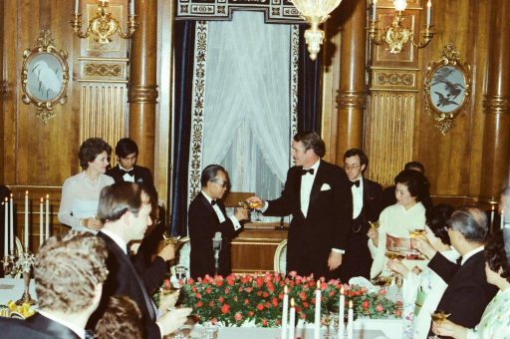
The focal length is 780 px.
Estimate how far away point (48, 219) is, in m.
4.742
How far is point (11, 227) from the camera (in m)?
4.824
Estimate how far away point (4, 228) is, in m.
4.742
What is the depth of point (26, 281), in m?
4.594
